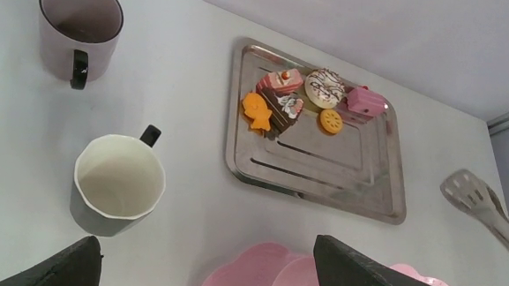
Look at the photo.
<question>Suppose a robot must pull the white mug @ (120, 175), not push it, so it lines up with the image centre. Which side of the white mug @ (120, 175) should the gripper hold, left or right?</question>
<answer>Right</answer>
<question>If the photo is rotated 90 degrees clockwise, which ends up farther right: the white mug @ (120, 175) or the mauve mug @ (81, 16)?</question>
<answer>The mauve mug</answer>
